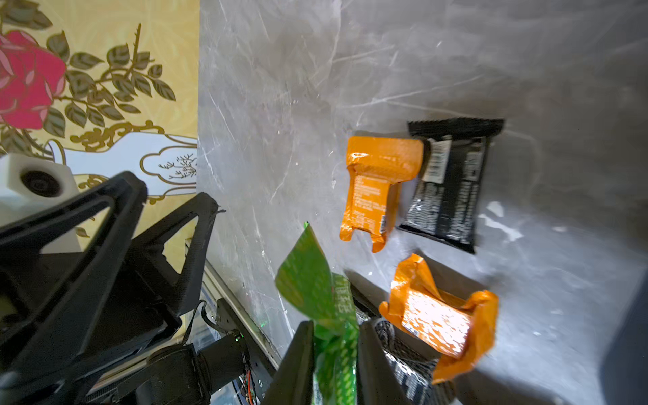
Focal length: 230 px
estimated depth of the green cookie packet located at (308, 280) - 3.9 inches
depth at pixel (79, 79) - 14.8 inches
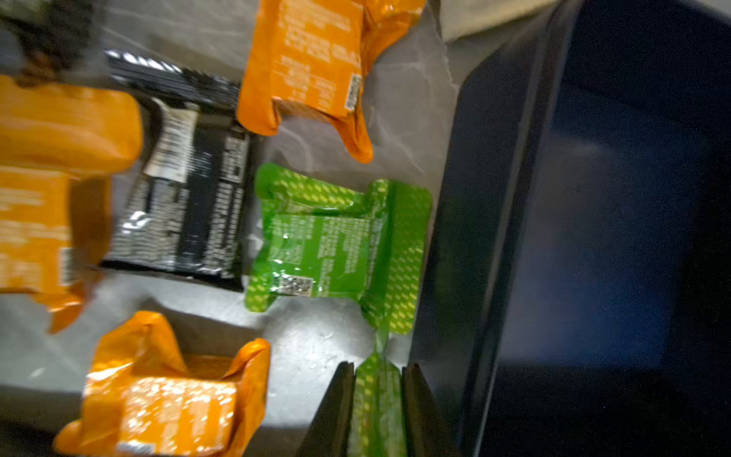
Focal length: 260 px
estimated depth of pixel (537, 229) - 5.8 inches
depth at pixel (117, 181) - 4.2 inches
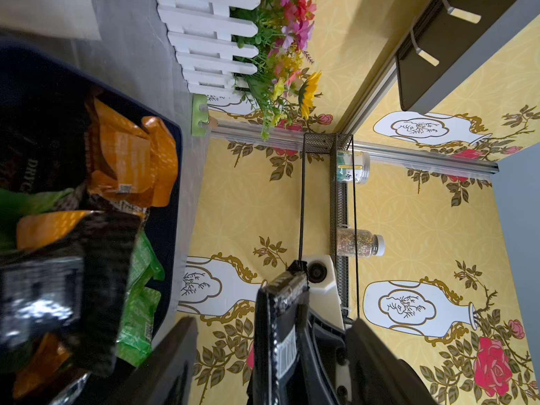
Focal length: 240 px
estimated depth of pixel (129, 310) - 7.5 inches
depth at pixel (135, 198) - 5.8 inches
